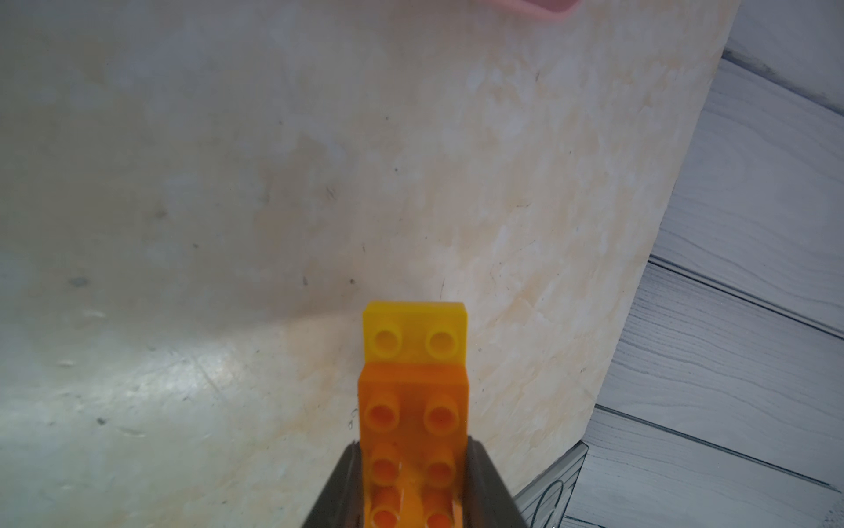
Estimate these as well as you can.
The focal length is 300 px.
Tell me how to nudge the arm so it's aiming right at the orange brick at (413, 402). Tell me briefly.
Answer:
Move 1 mm left and 23 mm up.
